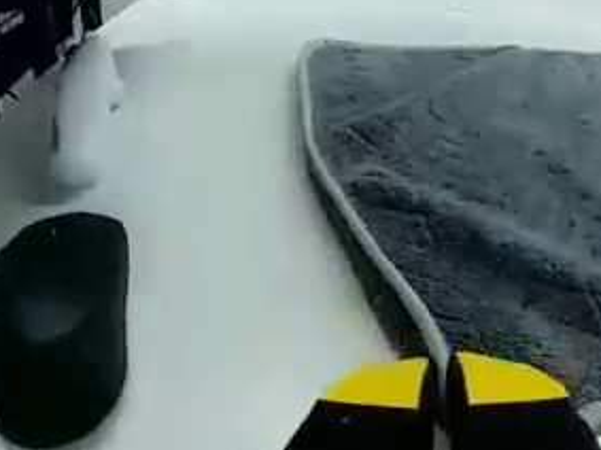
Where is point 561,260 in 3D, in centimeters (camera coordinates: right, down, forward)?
(10.4, 1.7, 16.0)

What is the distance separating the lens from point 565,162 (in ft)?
0.71

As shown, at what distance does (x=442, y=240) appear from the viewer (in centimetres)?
17.8

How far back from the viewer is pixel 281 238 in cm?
19.3

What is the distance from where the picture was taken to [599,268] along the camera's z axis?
0.505 ft

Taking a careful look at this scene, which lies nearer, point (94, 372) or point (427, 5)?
point (94, 372)

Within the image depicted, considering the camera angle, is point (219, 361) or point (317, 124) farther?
point (317, 124)

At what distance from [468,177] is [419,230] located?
0.05 m

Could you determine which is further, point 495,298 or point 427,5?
point 427,5

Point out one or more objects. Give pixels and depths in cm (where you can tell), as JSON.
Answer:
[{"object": "grey towel", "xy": [599, 192], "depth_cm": 19.3}, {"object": "black computer mouse", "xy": [49, 325]}]

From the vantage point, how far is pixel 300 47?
0.38 meters

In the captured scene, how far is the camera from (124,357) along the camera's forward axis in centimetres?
14.5

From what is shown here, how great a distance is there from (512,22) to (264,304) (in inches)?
18.89

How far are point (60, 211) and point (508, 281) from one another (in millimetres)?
215

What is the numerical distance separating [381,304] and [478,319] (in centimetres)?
3.6

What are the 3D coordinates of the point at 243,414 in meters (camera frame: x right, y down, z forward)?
(-0.021, 0.059, 0.134)

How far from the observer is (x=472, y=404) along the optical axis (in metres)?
0.08

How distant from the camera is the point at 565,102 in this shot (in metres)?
0.27
